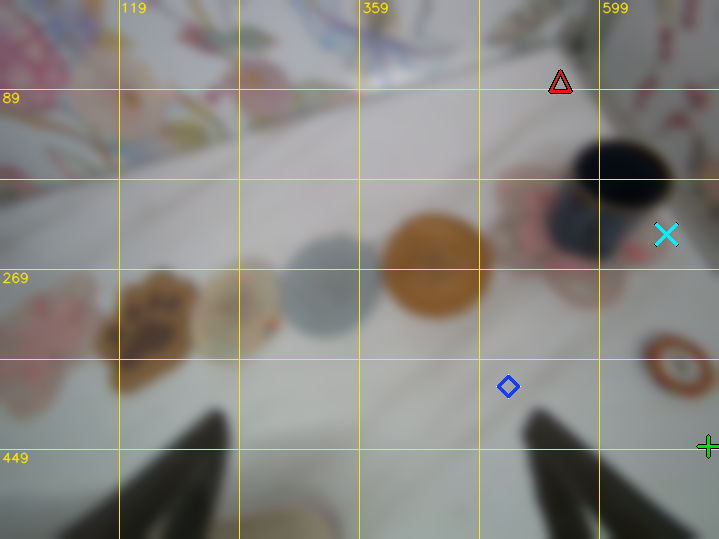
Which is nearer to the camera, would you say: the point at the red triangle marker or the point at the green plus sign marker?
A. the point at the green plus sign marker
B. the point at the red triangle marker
A
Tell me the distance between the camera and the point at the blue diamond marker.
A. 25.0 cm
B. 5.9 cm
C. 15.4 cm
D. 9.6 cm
A
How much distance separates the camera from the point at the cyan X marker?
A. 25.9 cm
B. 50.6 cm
A
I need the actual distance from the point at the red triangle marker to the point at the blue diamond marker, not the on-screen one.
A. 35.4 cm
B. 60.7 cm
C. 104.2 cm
A
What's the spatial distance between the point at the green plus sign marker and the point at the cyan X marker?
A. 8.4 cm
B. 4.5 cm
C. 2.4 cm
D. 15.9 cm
D
